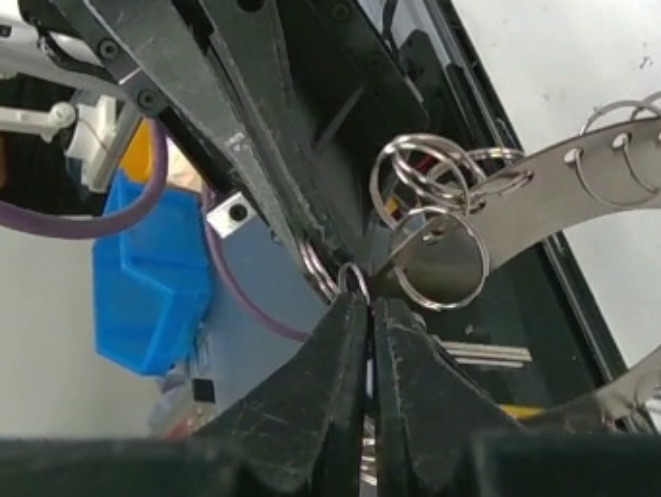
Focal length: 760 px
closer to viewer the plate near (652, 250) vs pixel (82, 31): pixel (82, 31)
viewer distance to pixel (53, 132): 1.511 m
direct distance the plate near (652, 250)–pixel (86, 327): 2.607 m
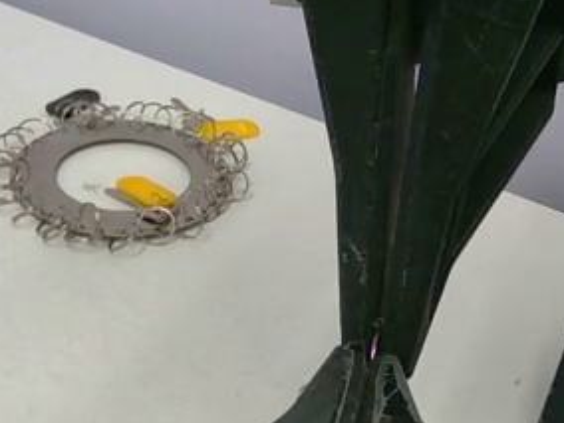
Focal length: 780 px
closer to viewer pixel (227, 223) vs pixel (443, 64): pixel (443, 64)
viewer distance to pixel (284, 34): 0.683 m
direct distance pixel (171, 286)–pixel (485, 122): 0.346 m
